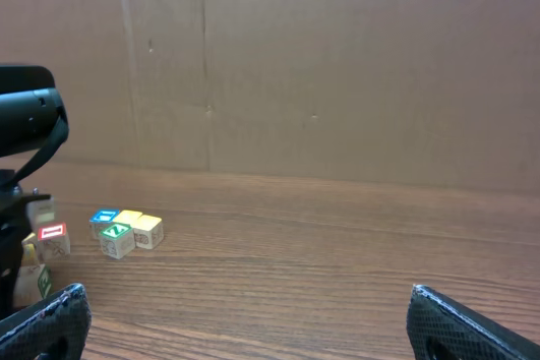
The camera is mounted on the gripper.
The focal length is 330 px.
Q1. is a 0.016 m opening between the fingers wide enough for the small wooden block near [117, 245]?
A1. No.

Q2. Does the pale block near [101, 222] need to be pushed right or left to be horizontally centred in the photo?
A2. right

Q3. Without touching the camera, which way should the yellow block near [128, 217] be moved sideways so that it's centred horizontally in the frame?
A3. right

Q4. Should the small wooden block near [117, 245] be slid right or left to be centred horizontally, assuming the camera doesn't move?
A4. right

